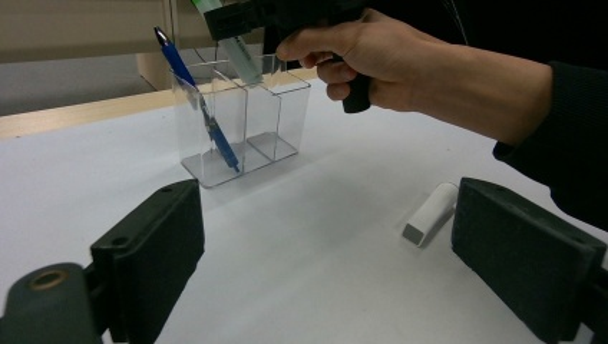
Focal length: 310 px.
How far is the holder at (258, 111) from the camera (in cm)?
31.7
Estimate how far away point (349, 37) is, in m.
0.215
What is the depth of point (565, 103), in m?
0.195
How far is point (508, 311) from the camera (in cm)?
24.2
